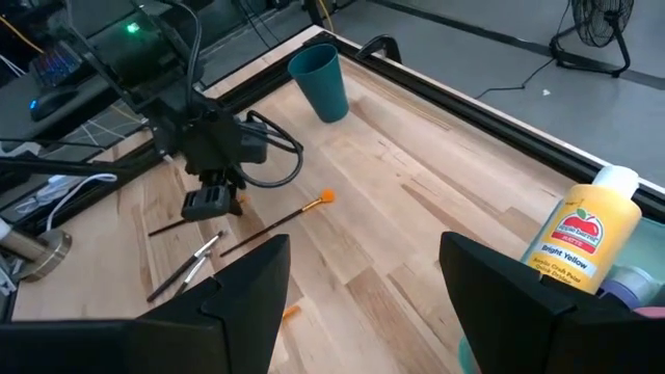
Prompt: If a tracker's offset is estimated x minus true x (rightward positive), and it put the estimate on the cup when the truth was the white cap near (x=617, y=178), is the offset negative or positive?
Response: negative

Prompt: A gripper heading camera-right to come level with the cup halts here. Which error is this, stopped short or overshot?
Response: overshot

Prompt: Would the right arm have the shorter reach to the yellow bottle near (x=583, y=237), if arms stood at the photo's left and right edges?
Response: yes

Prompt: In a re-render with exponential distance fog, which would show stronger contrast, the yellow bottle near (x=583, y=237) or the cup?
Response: the yellow bottle

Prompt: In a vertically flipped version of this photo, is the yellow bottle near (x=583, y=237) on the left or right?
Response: right

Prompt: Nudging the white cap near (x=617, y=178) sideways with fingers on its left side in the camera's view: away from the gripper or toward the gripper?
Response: away from the gripper

